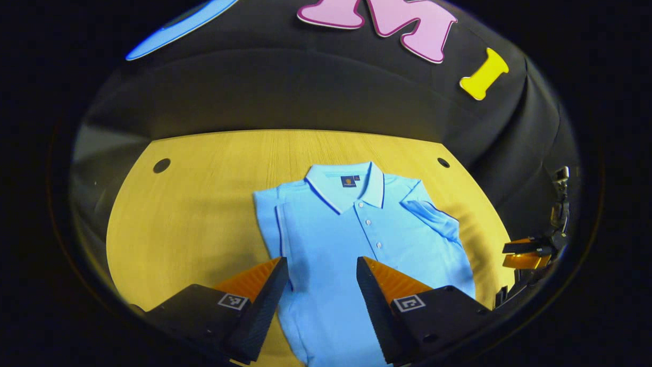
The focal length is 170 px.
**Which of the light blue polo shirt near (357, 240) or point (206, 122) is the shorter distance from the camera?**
The light blue polo shirt near (357, 240).

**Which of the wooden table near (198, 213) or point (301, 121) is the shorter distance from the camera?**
The wooden table near (198, 213).

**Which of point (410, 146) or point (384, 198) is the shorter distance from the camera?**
Point (384, 198).

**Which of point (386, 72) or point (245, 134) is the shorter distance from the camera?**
Point (386, 72).

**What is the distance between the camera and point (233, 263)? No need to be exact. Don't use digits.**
One hundred eighty-four millimetres.

